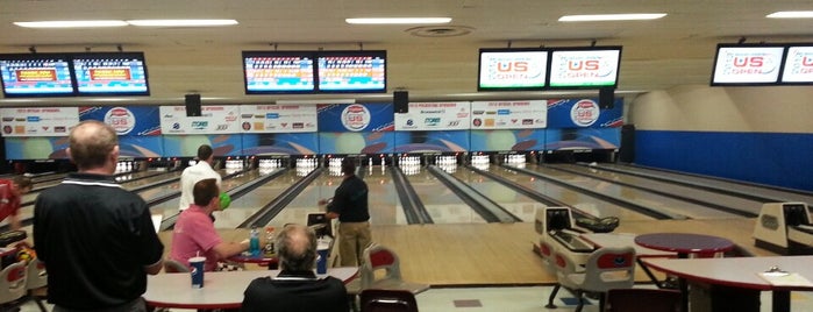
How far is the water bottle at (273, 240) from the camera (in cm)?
379.3
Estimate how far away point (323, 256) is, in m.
2.75
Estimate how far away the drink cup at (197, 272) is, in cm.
267.4
